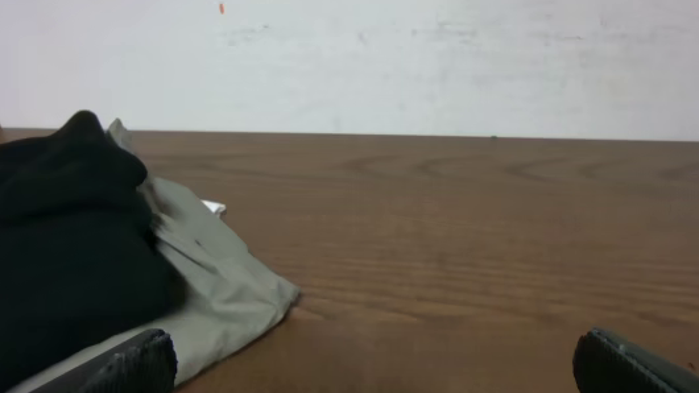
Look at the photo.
Order the surface at (524, 259) and the surface at (27, 318) by distance to the camera: which is closest?
=> The surface at (27, 318).
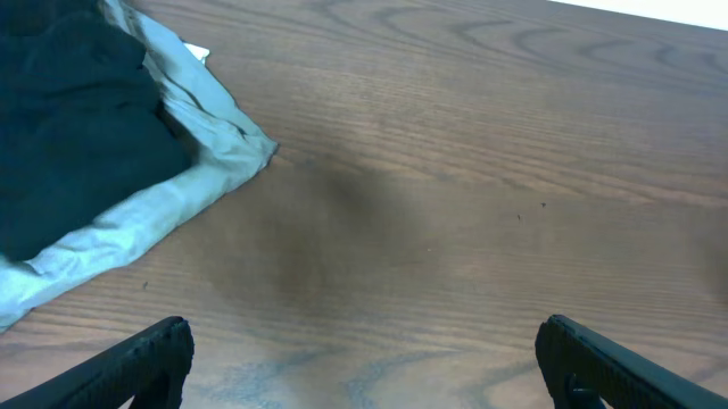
Order the surface at (254, 385) and the surface at (666, 285) by distance to the camera: which is closest?
=> The surface at (254, 385).
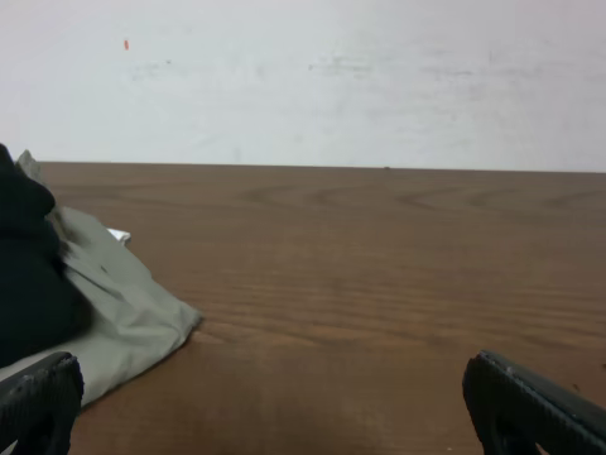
Order the surface at (496, 369) and the surface at (583, 148) by distance to the camera: which is closest?
=> The surface at (496, 369).
